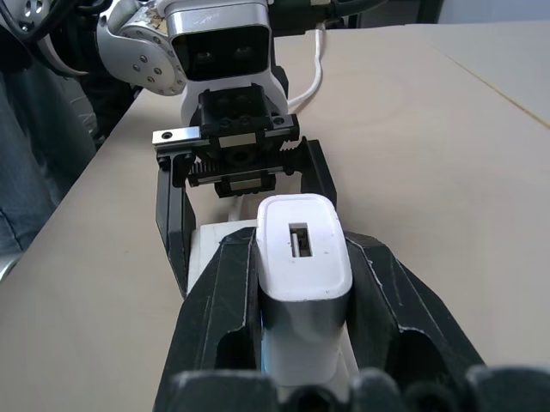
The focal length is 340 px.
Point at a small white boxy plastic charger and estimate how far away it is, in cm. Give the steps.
Position in the image: (304, 266)
Edge pixels: (262, 292), (350, 286)
Apparent size = sqrt((350 - 262)**2 + (292 - 286)**2) = 88 px
Real size ~ 2.0 cm
Depth = focal length * real size / apparent size = 340 * 2.0 / 88 = 7.7 cm
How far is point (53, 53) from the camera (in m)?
0.25
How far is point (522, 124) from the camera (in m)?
0.27
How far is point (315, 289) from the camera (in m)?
0.07
